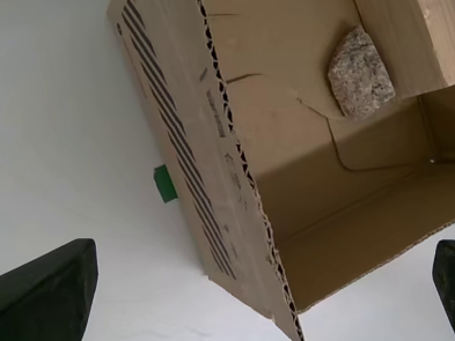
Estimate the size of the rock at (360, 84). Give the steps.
True size ≈ 5.8 cm
Edge pixels: (340, 43), (375, 112)
Apparent size = √((375 - 340)² + (112 - 43)²) = 77 px
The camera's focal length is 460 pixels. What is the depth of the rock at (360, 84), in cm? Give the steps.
Depth = focal length × true size / apparent size = 460 × 5.8 / 77 = 34.6 cm
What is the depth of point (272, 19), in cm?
34.0
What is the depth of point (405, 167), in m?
0.390
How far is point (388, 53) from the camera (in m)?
0.354
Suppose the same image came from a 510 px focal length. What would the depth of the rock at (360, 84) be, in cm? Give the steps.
Depth = focal length × true size / apparent size = 510 × 5.8 / 77 = 38.4 cm
